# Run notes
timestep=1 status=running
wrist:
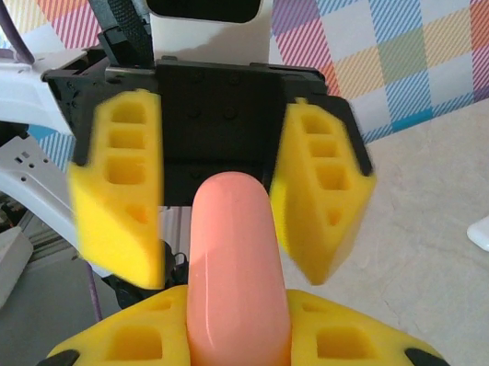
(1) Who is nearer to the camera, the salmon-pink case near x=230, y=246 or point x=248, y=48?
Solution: The salmon-pink case near x=230, y=246 is closest.
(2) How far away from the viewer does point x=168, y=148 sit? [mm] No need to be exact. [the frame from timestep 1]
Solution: Roughly 160 millimeters from the viewpoint.
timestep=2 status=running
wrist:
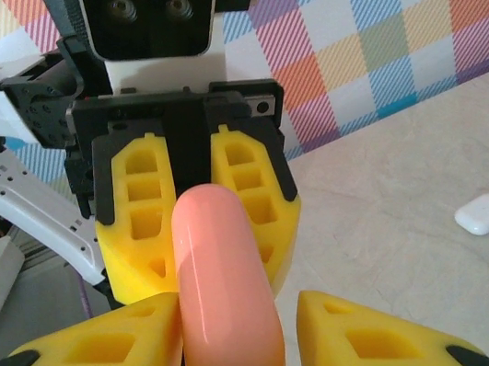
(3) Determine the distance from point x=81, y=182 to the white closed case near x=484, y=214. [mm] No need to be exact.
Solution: Just about 466 millimeters.
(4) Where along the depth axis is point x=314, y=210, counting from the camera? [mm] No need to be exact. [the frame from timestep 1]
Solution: Its depth is about 108 millimeters.
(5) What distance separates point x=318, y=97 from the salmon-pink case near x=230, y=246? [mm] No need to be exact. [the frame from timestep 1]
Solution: Somewhere around 90 millimeters.
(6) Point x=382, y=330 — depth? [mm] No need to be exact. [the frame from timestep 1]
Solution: Point x=382, y=330 sits about 69 millimeters away.
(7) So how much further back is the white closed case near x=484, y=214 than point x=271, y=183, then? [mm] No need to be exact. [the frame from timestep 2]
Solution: By about 319 millimeters.
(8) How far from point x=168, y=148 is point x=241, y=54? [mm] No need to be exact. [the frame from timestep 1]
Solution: They're about 53 millimeters apart.
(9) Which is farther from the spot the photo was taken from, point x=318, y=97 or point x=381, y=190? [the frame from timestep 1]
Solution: Point x=381, y=190.
